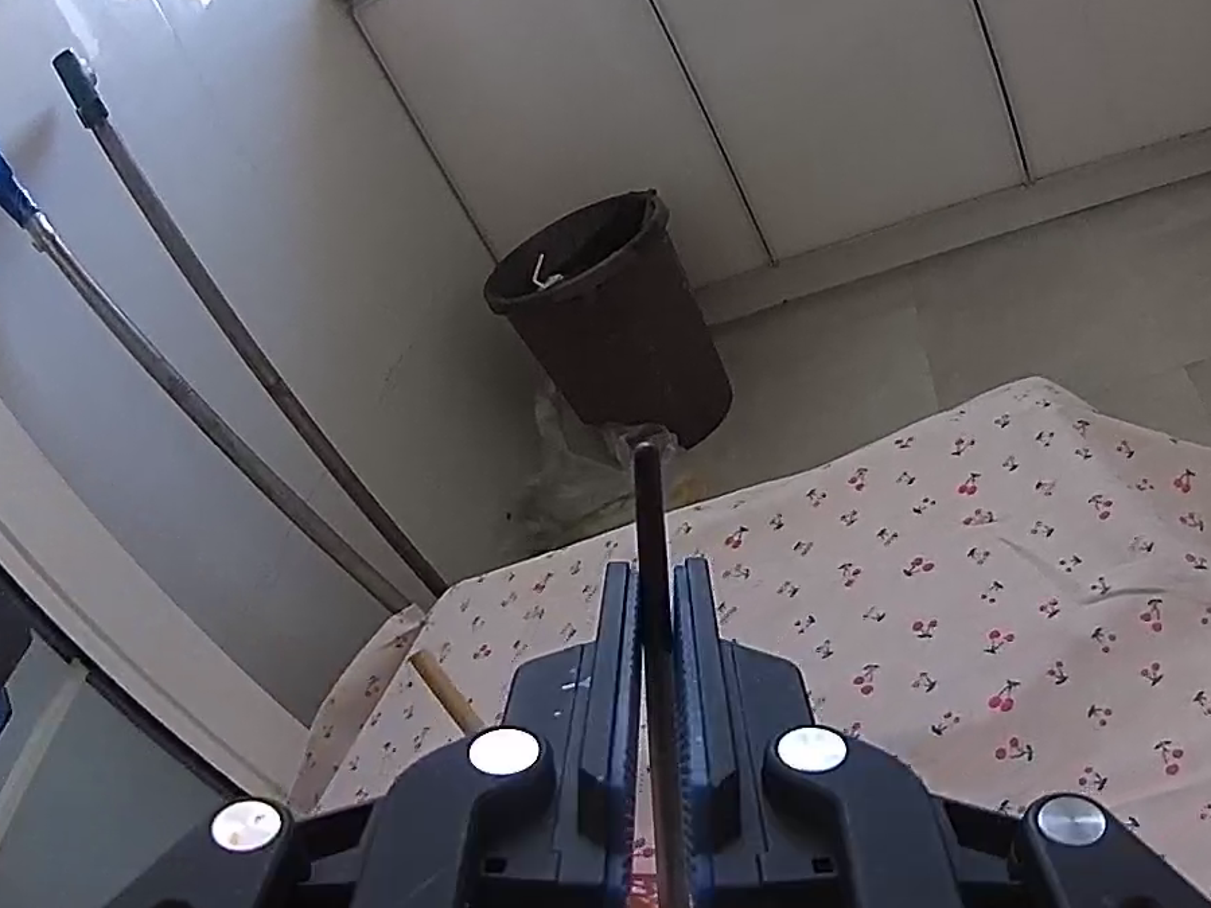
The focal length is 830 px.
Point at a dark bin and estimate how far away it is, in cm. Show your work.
Pixel: (600, 296)
Opposite edges: (538, 362), (698, 305)
Size in the image = sqrt((698 - 538)^2 + (362 - 305)^2) = 170 px
Actual size ≈ 21.4 cm
Depth = focal length * actual size / size in the image = 830 * 21.4 / 170 = 104.5 cm
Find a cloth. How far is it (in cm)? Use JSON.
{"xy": [1025, 593], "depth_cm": 39.0}
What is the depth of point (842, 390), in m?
1.057
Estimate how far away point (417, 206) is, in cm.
112.2
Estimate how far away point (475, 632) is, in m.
0.576
